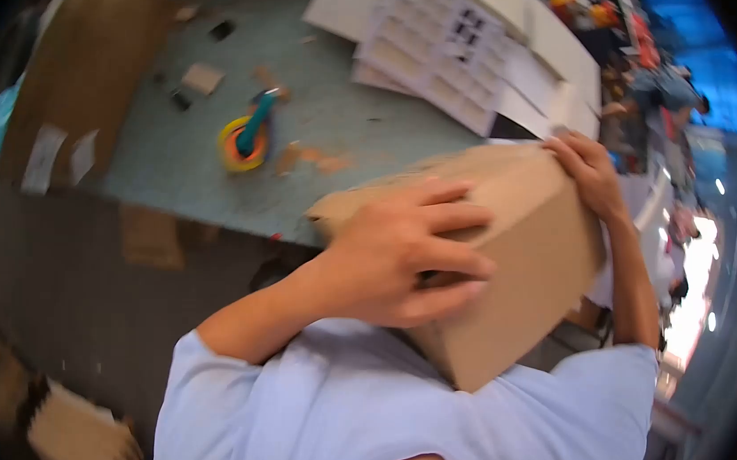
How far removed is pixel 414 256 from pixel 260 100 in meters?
0.477

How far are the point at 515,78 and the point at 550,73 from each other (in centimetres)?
24.1

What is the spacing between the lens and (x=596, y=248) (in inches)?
11.18

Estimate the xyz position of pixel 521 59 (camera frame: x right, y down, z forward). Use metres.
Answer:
(0.535, -0.596, 0.696)

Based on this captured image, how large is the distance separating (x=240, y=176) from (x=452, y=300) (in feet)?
1.719

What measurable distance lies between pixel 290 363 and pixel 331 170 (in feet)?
1.546

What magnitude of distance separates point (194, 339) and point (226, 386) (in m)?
0.084

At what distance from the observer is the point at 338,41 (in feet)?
1.789

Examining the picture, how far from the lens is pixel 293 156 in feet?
1.930

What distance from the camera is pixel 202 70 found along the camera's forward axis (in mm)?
451

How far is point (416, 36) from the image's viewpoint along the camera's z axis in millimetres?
531

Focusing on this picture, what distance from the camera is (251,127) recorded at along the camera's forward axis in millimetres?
486

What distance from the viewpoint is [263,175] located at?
56.9 centimetres

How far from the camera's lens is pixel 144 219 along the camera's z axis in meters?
0.669

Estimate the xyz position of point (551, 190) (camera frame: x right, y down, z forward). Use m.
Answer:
(0.208, -0.046, 0.257)

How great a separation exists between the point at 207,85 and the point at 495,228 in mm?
617

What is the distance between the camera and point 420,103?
0.634 metres

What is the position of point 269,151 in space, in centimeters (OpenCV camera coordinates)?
(-21.9, -17.8, 56.1)
